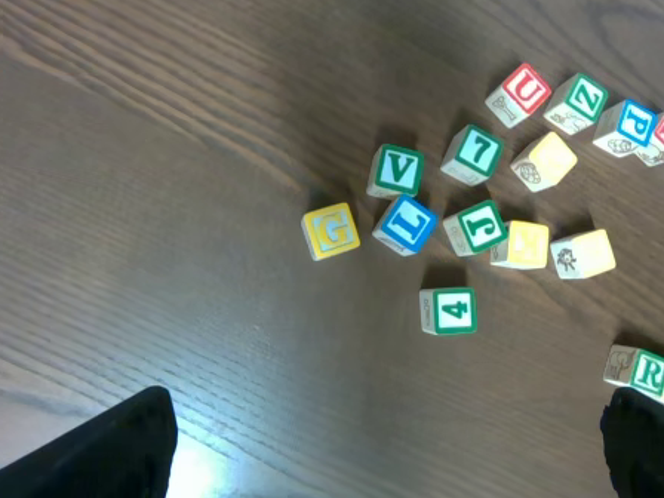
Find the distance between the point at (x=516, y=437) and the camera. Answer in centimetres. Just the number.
34.6

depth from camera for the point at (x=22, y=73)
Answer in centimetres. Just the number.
33.0

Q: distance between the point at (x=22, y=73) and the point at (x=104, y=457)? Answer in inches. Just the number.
13.0

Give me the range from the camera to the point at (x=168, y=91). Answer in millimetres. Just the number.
339

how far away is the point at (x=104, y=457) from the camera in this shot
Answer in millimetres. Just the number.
80

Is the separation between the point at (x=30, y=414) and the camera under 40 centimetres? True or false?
True.

